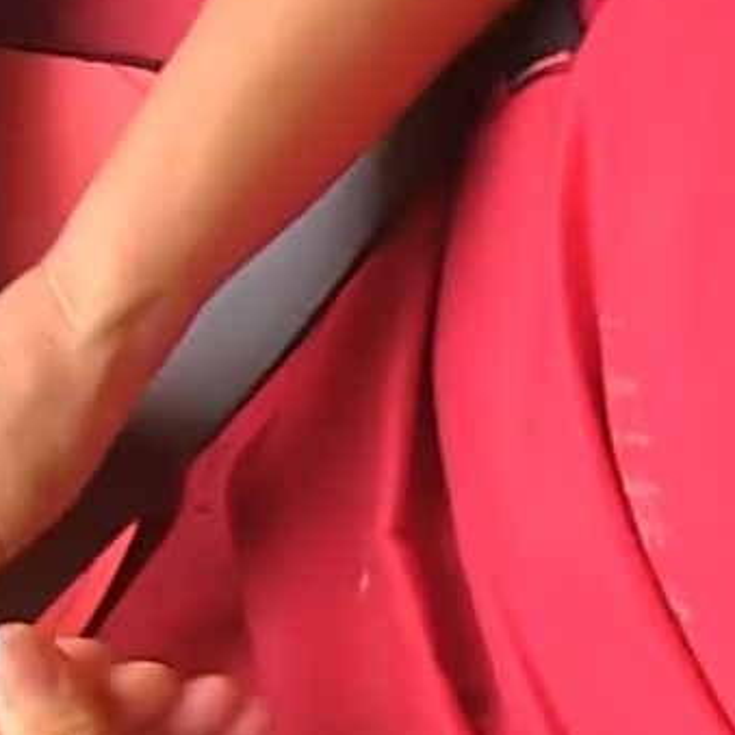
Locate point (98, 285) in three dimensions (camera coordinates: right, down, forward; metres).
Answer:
(-0.063, -0.019, 0.313)

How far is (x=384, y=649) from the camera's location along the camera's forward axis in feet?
1.168

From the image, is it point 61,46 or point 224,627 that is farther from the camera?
point 61,46

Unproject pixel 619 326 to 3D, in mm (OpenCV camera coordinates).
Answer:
(54, -9, 297)

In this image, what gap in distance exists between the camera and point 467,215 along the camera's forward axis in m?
0.356

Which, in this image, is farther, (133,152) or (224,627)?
(224,627)

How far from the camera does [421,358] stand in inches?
14.13

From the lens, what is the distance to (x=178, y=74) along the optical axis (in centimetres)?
32.1

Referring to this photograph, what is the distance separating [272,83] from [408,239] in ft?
0.245

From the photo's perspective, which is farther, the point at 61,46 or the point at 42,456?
the point at 61,46

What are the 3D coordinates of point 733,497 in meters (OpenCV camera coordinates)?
(0.072, 0.025, 0.275)

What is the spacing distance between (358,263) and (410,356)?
45 millimetres

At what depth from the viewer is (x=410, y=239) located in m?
0.375

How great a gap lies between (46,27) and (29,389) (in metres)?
0.211

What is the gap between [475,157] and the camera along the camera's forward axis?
36.1 cm

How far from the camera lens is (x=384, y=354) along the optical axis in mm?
372

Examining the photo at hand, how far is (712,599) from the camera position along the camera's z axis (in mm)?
288

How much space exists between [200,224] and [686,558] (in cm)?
13.1

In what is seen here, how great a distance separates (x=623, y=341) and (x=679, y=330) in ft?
0.054

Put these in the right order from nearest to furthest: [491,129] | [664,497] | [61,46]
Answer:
1. [664,497]
2. [491,129]
3. [61,46]

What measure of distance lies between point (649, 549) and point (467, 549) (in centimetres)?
6.4

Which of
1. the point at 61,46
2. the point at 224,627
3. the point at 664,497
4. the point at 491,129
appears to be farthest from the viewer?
the point at 61,46

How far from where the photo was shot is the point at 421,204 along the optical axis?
37.5 cm
